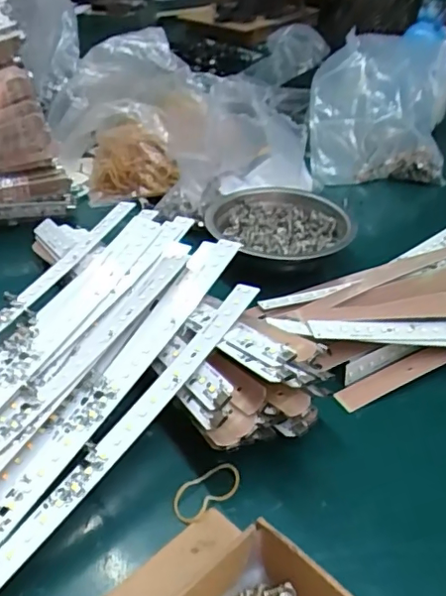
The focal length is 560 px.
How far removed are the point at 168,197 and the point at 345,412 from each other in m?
0.290

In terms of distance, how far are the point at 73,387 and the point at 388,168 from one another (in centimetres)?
46.9

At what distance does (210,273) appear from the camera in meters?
0.367

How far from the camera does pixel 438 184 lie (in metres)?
0.635

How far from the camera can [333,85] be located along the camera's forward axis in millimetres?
673

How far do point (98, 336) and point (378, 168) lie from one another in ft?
1.397

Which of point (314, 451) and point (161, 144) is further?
point (161, 144)

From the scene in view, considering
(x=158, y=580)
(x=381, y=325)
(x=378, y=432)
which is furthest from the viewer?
(x=381, y=325)

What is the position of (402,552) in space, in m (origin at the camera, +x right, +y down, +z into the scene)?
(0.090, 0.128, 0.277)

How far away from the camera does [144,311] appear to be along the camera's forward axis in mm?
352

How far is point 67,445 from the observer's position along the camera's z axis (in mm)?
289

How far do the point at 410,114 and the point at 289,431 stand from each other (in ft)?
1.494

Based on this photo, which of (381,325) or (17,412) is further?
(381,325)

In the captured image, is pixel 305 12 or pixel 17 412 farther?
pixel 305 12

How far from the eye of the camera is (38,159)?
51.1cm

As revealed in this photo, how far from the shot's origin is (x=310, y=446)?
0.328m

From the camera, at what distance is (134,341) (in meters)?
0.334

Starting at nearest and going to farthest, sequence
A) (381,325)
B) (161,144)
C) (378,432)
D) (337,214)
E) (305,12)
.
(378,432) < (381,325) < (337,214) < (161,144) < (305,12)

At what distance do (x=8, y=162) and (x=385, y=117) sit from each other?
0.404m

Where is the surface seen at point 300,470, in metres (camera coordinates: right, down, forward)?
(0.044, 0.098, 0.314)

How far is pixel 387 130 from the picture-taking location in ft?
2.092

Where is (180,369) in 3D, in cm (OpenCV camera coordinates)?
(-2.4, 4.0, 31.2)

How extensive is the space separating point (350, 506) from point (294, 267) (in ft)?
0.703
